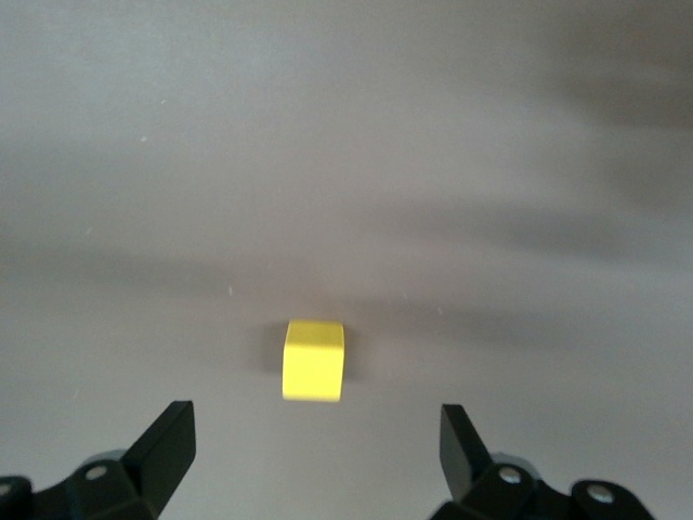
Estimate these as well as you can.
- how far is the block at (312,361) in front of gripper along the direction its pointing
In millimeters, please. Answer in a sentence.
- The approach-axis offset between the TCP and the block at (312,361) is 177 mm.
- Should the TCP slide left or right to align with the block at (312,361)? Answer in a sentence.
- Compared with the jaws, the block at (312,361) is off to the left.
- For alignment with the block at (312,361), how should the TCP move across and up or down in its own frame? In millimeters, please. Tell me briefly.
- It's 18 mm to the left and 43 mm down.
